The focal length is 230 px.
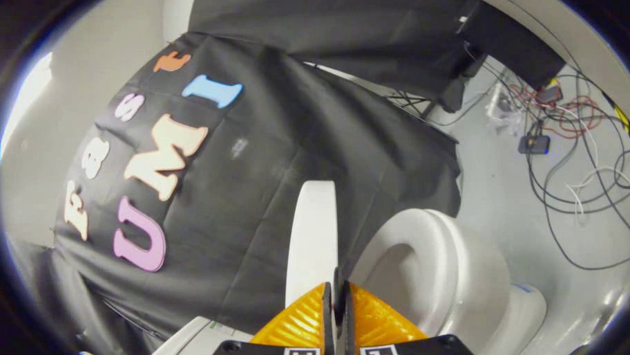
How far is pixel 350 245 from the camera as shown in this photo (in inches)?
31.65

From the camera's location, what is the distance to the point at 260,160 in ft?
2.787

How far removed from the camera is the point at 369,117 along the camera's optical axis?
0.972 m

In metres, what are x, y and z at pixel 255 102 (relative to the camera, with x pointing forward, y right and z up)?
(0.912, -0.259, 0.373)

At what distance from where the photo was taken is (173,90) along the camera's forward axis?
883 mm

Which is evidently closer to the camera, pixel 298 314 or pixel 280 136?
pixel 298 314

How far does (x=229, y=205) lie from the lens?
0.793m

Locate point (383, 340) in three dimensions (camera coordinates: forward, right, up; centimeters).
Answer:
(6.7, 2.7, -7.7)

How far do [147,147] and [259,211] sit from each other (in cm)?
62.5

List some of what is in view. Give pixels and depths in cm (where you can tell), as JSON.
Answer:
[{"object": "small dark box", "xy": [534, 143]}, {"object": "grey floor", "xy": [497, 166], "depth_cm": 59.9}, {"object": "black cloth wall", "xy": [276, 166], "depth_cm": 85.2}, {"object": "white panel", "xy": [194, 353]}, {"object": "toilet lid", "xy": [312, 236]}]

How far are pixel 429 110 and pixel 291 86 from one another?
807mm

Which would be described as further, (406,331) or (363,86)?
(363,86)

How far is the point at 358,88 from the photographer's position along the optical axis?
1026 mm

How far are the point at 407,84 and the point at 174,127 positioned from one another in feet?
3.689

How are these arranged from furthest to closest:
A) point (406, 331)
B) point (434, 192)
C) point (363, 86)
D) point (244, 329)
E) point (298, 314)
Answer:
point (363, 86) → point (434, 192) → point (244, 329) → point (298, 314) → point (406, 331)

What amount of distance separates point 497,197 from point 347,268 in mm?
609

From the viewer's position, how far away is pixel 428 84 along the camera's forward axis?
968 mm

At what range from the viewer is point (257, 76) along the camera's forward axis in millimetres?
954
